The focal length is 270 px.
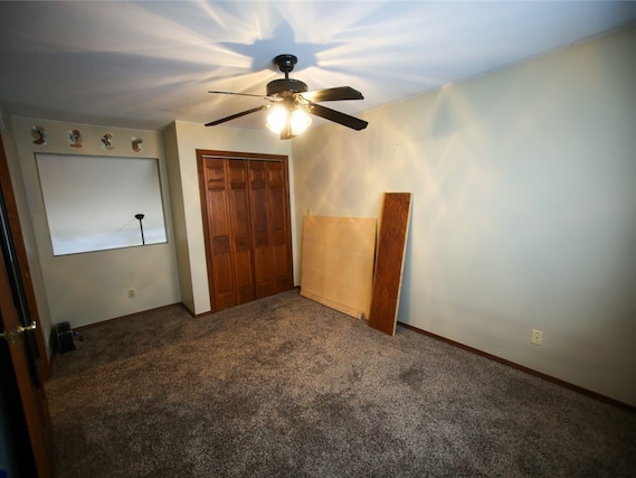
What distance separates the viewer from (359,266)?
3304 mm

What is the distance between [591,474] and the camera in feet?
4.69

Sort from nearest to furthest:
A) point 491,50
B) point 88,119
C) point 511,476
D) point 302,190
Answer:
1. point 511,476
2. point 491,50
3. point 88,119
4. point 302,190

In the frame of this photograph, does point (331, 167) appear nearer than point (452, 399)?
No

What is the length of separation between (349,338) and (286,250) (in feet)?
6.00

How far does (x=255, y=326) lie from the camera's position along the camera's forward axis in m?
3.18

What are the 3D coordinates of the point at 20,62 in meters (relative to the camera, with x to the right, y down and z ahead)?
(-1.84, -1.09, 1.70)

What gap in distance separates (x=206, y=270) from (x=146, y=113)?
1847mm

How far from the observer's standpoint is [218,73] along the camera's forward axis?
6.54ft

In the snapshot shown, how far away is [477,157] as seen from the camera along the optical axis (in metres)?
2.31

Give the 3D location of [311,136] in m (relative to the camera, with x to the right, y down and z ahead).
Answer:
(-0.09, -1.42, 3.79)

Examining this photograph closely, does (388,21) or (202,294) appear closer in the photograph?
(388,21)

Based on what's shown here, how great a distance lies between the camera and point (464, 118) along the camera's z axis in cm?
235

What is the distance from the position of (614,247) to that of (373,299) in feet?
6.27

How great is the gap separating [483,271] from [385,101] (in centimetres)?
189

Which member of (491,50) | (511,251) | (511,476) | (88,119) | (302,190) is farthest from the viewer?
(302,190)

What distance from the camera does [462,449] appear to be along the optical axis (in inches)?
63.0

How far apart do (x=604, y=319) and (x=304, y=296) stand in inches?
120

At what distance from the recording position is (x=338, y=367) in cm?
237

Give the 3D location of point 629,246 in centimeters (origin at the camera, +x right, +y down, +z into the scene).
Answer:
(197, 5, 173)

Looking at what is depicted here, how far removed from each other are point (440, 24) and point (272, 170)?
2.79 metres

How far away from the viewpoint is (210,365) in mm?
2473
